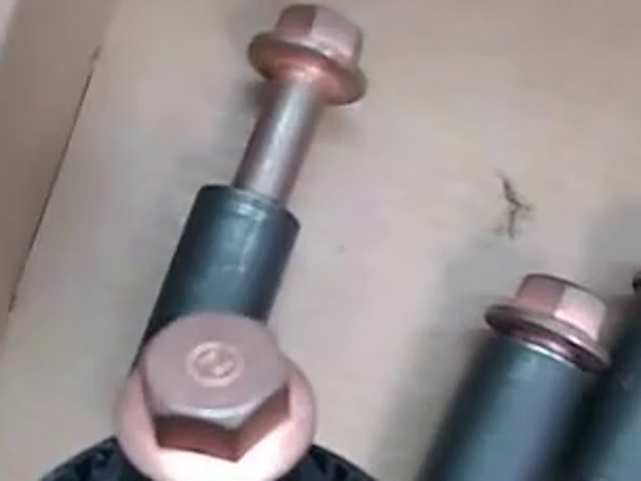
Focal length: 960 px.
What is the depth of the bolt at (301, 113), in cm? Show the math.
Real size ≈ 3.0 cm
Edges: (294, 183), (314, 5)
Size in the image = √((314 − 294)² + (183 − 5)²) = 179 px
Distance = focal length × real size ÷ size in the image = 960 × 3.0 ÷ 179 = 16.1 cm
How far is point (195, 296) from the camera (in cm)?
15.1
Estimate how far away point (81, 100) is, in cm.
17.0
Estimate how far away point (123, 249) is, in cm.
16.7
